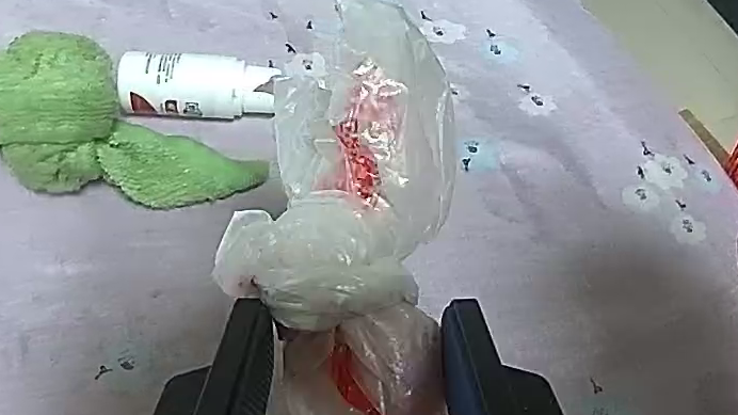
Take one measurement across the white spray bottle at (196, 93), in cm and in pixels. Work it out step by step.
Physical size ≈ 3.1 cm
Opposite edges: (195, 120), (199, 54)
Size in the image = √((199 - 195)² + (120 - 54)²) = 66 px
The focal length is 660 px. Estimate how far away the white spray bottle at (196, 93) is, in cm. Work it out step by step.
Depth = focal length × physical size / size in the image = 660 × 3.1 / 66 = 31.0 cm
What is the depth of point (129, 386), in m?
0.222
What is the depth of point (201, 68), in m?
0.299
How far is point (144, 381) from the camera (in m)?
0.225
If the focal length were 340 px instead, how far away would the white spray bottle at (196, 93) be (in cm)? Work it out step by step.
Depth = focal length × physical size / size in the image = 340 × 3.1 / 66 = 16.0 cm
